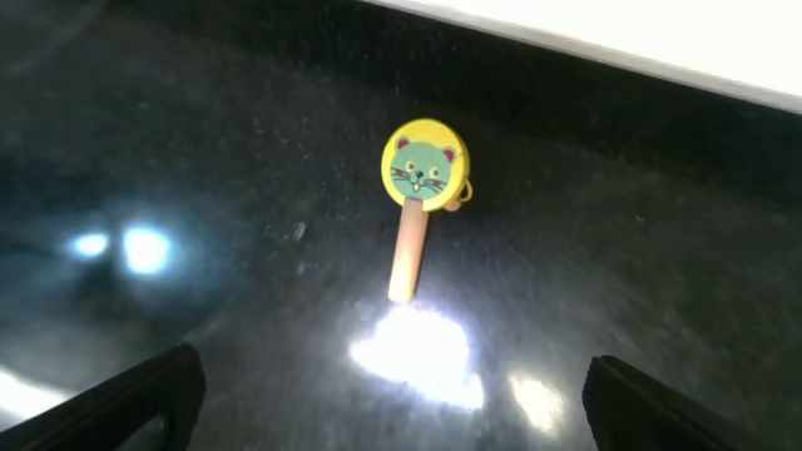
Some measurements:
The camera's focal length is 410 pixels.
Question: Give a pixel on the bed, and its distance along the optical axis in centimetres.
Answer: bed not found

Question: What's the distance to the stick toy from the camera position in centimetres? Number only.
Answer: 21.2

